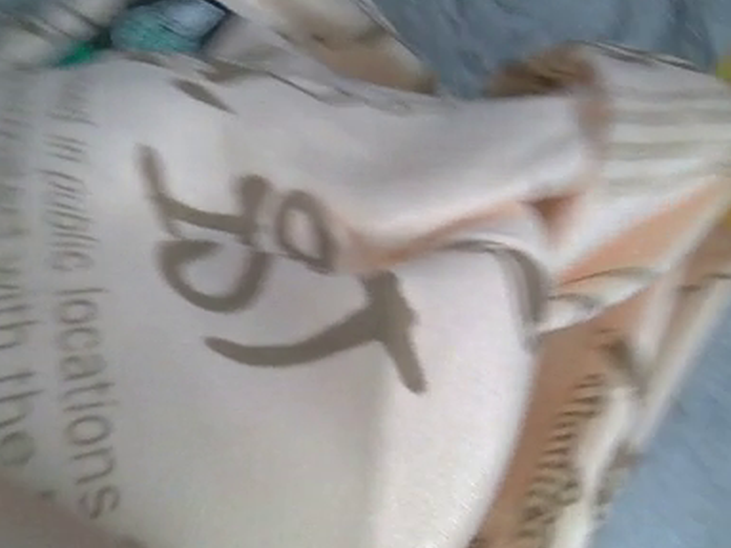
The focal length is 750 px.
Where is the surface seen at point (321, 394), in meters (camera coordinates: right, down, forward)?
(-0.004, 0.012, 0.074)

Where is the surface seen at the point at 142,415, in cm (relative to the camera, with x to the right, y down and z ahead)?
(-2.1, 1.3, 6.9)

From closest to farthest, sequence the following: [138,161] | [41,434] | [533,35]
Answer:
[41,434]
[138,161]
[533,35]

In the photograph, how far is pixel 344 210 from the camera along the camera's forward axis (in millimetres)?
105

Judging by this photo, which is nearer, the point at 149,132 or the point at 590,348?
the point at 149,132

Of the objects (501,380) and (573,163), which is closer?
(501,380)

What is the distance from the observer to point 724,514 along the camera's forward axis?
1.088ft

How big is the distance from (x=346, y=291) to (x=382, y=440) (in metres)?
0.018

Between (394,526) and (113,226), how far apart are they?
0.146ft

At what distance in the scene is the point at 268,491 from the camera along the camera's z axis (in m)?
0.066

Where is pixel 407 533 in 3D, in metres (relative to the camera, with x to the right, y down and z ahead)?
(0.004, 0.024, 0.069)

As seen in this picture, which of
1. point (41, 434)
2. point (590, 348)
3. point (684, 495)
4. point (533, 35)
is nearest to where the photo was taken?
point (41, 434)

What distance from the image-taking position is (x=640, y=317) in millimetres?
203

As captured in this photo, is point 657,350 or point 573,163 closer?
point 573,163

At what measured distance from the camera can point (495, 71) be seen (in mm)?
360

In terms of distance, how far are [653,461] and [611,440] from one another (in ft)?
0.482

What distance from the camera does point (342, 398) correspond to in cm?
7.4

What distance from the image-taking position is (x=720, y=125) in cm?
17.9

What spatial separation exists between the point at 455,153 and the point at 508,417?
0.172 ft

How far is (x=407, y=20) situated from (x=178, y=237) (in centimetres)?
28.0

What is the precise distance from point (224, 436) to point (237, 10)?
0.213 metres

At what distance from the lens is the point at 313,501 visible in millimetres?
67

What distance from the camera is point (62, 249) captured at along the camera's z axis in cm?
7.9
